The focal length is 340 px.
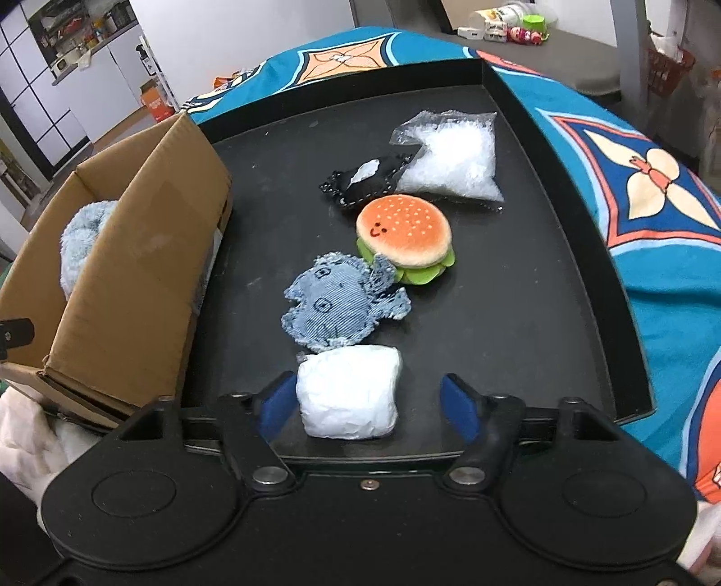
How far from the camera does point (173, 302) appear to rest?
0.540 ft

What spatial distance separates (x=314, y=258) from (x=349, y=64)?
35.0cm

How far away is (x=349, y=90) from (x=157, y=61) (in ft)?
4.157

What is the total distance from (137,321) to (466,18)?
75.6 cm

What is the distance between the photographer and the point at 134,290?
0.448 ft

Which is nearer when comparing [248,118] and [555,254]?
[555,254]

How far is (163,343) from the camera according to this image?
0.152 meters

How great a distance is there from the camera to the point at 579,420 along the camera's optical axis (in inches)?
3.01

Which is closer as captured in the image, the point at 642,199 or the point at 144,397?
the point at 144,397

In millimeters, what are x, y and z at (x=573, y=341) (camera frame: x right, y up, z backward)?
(108, -24, -155)

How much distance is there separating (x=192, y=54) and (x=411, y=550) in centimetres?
156.6

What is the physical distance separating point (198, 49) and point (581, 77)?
1.371m

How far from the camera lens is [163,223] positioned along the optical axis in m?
0.161

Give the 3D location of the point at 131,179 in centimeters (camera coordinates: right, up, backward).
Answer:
(-20.4, 10.0, -22.0)

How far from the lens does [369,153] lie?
26.0cm

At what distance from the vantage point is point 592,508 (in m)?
0.039

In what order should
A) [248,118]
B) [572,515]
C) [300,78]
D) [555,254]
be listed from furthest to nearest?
[300,78] > [248,118] > [555,254] > [572,515]

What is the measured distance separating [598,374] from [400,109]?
281mm

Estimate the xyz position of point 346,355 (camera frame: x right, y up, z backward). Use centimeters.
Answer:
(-1.0, -2.6, -14.3)

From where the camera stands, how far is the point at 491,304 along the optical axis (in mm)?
175

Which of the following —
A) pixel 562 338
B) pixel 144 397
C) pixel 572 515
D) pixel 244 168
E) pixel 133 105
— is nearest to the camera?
pixel 572 515

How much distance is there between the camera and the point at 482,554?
37 millimetres

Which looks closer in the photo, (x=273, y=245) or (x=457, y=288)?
(x=457, y=288)
